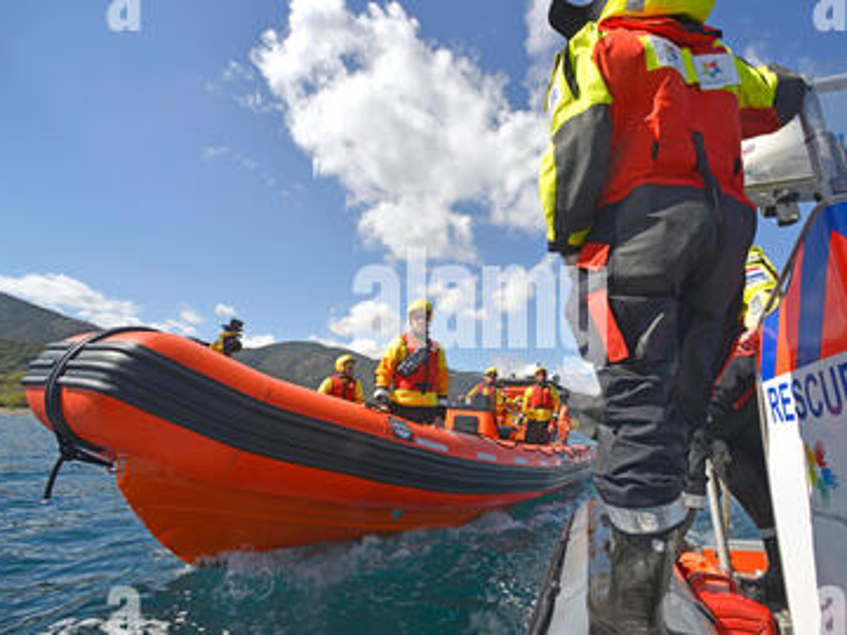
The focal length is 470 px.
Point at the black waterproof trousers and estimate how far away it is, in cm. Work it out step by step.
Position in the image: (657, 328)
Edges: (631, 506), (681, 186)
Apparent span = √((681 − 631)² + (506 − 186)²) = 324 px
True span ≈ 80.4 cm
Distance from the camera = focal length × true span ÷ apparent span = 470 × 80.4 ÷ 324 = 116.6 cm
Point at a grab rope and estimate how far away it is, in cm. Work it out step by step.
Position in the image: (57, 415)
Edges: (48, 499), (85, 337)
Apparent span = √((85 − 48)² + (499 − 337)²) = 166 px
True span ≈ 67.7 cm
Distance from the camera = focal length × true span ÷ apparent span = 470 × 67.7 ÷ 166 = 191.7 cm
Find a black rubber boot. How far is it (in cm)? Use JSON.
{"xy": [631, 600], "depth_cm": 114.7}
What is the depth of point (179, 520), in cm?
217.5
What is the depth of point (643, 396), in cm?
114.9
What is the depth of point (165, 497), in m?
2.10
